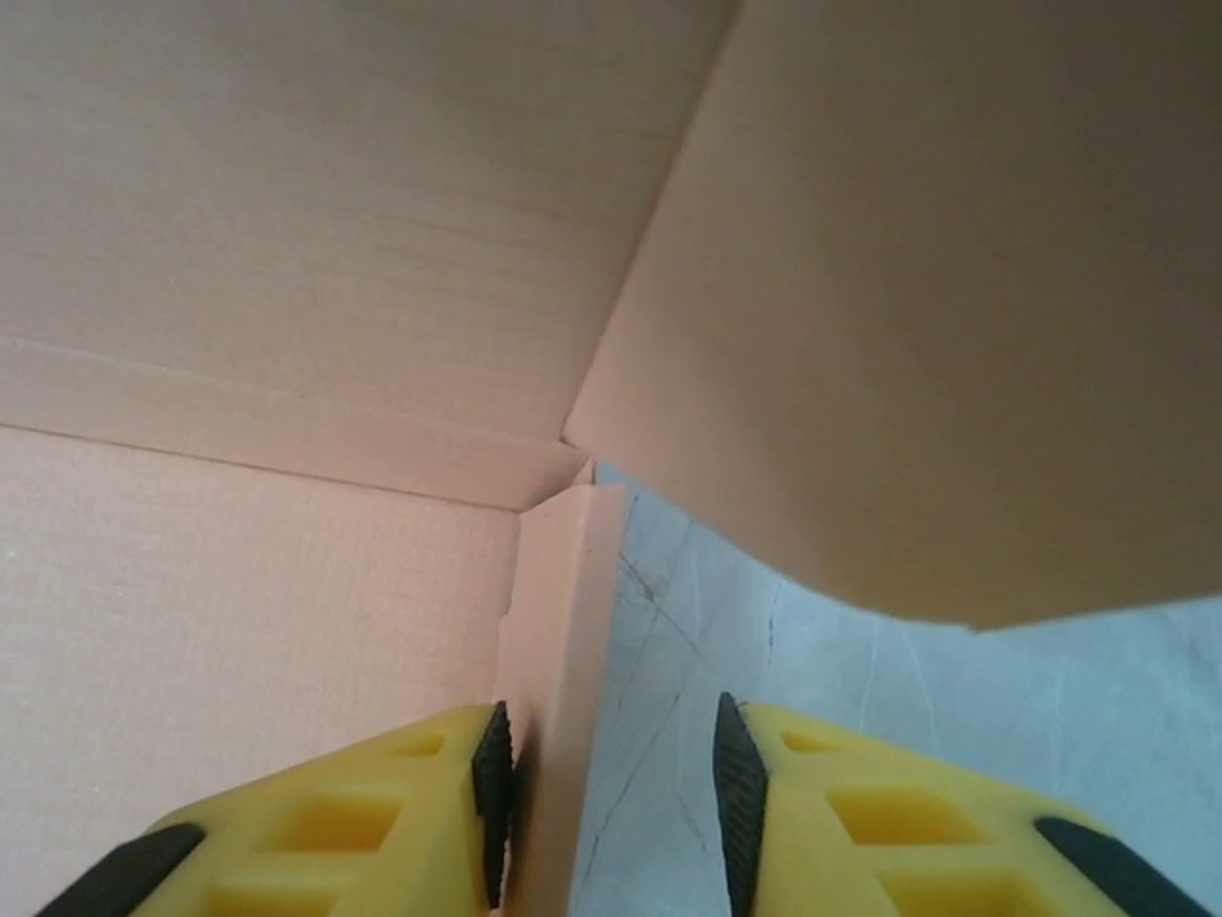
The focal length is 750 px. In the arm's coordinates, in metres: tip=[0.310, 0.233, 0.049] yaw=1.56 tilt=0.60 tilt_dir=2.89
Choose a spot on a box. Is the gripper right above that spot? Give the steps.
Box: pixel (358, 268)
Spot straight below the gripper: (578, 690)
Gap right in the image: about -0.026 m
Gap up in the image: about 0.047 m
Image right, in the arm's axes = (cos(yaw), sin(yaw)) = (cos(1.56), sin(1.56)) = (0.011, 1.000)
Image up, in the arm's axes = (-sin(yaw), cos(yaw)) = (-1.000, 0.011)
Move = gap right * image right + gap up * image up = -0.026 * (0.011, 1.000) + 0.047 * (-1.000, 0.011) = (-0.047, -0.025) m
Goal = tip + move = (0.310, 0.233) + (-0.047, -0.025) = (0.263, 0.208) m
Distance to move = sqrt((-0.047)^2 + (-0.025)^2) = 0.053 m
Lined up (within 0.02 m)? 0.053 >= 0.02, so no
